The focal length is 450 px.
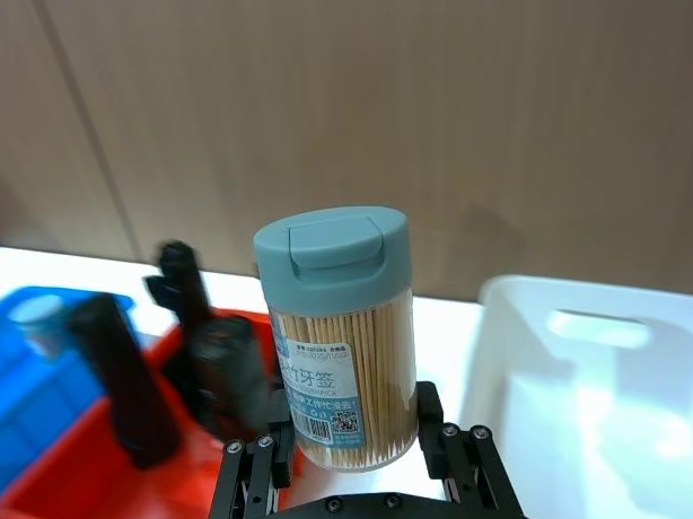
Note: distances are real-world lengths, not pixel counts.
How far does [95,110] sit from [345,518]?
654 millimetres

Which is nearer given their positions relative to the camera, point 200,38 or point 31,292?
point 200,38

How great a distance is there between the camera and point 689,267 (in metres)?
0.46

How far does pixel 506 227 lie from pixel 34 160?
2.305 feet

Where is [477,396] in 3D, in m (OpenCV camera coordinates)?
(0.106, 0.111, 0.357)

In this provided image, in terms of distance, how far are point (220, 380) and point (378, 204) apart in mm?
319

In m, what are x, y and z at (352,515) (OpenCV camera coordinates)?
(0.002, 0.065, 0.111)

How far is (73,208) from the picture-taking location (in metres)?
0.72

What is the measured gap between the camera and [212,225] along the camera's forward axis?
0.64 m

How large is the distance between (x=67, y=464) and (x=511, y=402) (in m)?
0.39

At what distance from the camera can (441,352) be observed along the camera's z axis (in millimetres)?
495

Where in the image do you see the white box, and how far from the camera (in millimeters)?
(596, 376), 413 millimeters

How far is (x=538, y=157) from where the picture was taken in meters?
0.45

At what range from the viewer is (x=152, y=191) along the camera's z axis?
25.30 inches

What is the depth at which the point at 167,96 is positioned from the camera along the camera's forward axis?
1.816 feet

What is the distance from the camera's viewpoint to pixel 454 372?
468 mm

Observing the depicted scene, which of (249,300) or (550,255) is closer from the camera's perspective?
(550,255)

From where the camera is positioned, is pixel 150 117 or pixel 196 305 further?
pixel 150 117

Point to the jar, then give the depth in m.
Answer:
(341, 343), 0.124 m
